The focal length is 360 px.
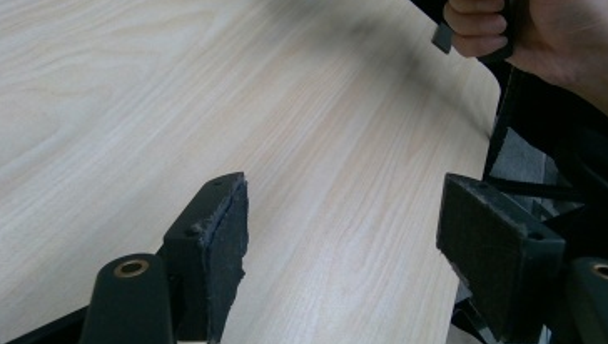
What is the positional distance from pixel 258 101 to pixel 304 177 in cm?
5.7

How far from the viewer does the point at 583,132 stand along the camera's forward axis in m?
0.32

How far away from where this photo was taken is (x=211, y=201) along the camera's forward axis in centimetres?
8.5

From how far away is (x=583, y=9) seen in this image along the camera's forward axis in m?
0.21

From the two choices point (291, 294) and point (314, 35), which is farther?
point (314, 35)

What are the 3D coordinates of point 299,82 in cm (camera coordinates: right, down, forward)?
(-0.3, -6.2, 25.2)

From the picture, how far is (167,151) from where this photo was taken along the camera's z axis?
188 mm

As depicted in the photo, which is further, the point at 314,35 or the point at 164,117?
the point at 314,35

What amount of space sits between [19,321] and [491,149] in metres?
0.34

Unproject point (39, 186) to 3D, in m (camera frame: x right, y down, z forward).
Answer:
(-0.112, 0.006, 0.155)

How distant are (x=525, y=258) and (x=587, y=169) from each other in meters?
0.29

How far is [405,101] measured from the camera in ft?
0.97

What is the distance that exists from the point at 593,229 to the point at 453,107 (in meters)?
0.17

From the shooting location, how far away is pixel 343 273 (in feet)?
0.65

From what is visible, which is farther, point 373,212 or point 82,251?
point 373,212

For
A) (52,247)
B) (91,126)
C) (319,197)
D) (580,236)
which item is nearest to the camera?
(52,247)

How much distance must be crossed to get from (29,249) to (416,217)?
208 mm

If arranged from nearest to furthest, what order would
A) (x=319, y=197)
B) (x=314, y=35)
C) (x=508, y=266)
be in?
(x=508, y=266), (x=319, y=197), (x=314, y=35)

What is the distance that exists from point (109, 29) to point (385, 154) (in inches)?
7.34

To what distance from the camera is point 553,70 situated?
9.72 inches

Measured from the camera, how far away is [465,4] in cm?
23.8

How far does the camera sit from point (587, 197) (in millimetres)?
299

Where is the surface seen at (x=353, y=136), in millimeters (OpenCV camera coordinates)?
(34, -25, 251)
